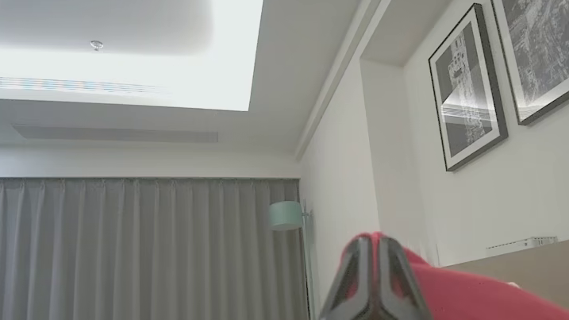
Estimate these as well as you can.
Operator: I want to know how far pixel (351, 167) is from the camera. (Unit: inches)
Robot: About 96 in
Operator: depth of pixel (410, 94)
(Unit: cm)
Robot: About 225 cm
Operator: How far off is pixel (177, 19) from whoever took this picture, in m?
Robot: About 2.69 m
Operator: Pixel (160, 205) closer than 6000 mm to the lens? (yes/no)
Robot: Yes
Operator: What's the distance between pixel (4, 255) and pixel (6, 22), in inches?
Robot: About 74 in
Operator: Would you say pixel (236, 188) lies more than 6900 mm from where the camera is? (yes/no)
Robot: No
